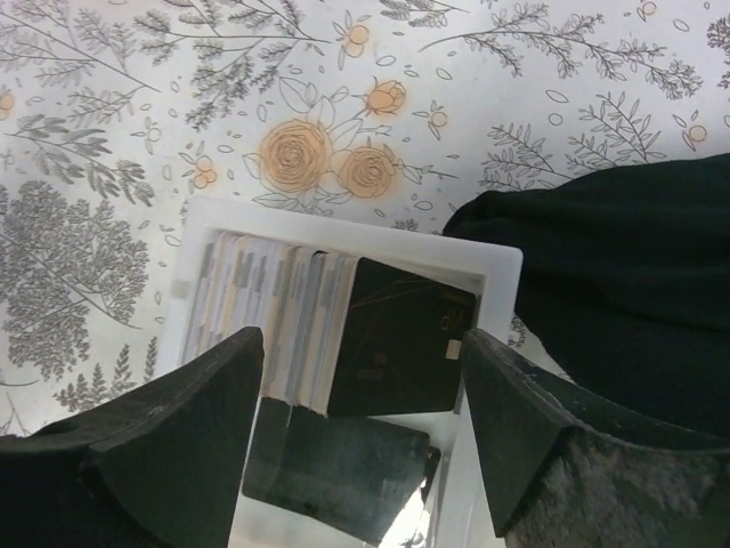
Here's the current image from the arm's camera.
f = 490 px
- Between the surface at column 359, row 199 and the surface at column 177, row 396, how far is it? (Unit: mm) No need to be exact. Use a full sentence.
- distance from the surface at column 177, row 396 to the surface at column 359, row 199 is roughly 172 millimeters
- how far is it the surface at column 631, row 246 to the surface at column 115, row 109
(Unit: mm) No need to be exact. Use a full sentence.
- distance from the surface at column 631, row 246 to the surface at column 115, row 109 is roughly 273 millimeters
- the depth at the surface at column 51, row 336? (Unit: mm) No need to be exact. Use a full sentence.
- In camera coordinates, the surface at column 51, row 336 has a depth of 277 millimeters.
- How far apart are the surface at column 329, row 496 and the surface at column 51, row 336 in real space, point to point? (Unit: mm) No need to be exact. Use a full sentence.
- The actual distance between the surface at column 329, row 496 and the surface at column 51, row 336 is close to 180 millimeters.
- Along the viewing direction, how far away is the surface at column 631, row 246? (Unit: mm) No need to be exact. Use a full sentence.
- Along the camera's viewing axis, the surface at column 631, row 246 is 159 millimeters out.
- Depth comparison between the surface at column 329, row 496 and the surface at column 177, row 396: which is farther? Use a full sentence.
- Of the surface at column 329, row 496 and the surface at column 177, row 396, the more remote from the camera is the surface at column 329, row 496.
